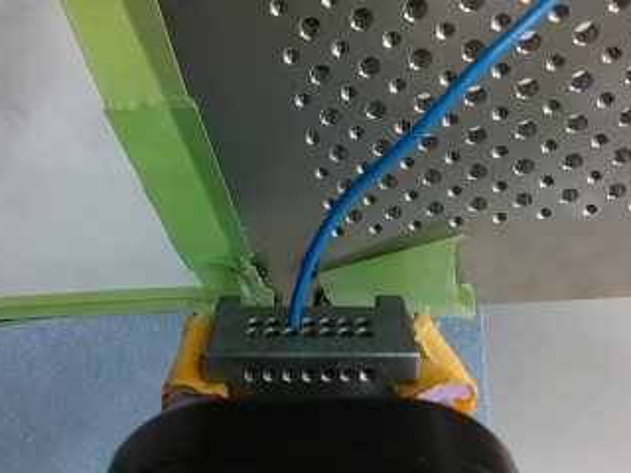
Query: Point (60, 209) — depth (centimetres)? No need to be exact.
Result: Approximately 33 centimetres.
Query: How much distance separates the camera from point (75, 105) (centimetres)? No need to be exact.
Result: Approximately 27 centimetres.
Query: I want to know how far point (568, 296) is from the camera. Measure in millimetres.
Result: Approximately 331 millimetres.
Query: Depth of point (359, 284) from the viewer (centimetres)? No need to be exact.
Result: Approximately 33 centimetres.
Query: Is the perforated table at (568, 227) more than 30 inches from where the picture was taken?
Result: No.
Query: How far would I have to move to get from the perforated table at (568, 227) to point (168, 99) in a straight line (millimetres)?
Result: Approximately 200 millimetres.
